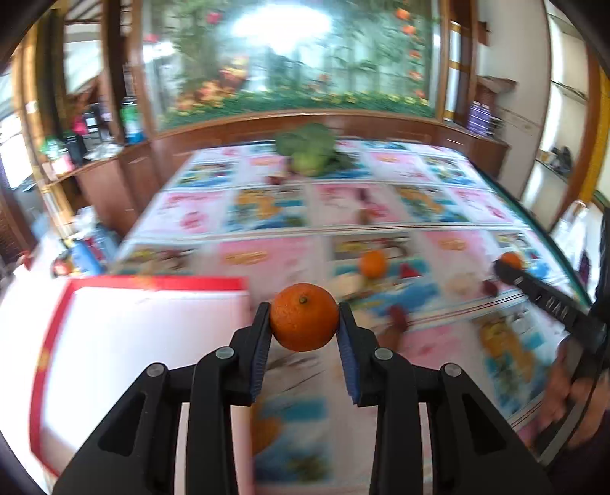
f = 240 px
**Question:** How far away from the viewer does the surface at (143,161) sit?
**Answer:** 106.7 centimetres

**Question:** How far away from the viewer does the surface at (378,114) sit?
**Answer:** 109.7 centimetres

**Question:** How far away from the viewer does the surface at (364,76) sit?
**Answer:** 102.0 centimetres

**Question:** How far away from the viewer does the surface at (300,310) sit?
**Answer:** 9.7 centimetres

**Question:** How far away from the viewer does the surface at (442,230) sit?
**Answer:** 31.0 centimetres

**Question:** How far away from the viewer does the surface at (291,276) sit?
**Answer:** 25.7 centimetres

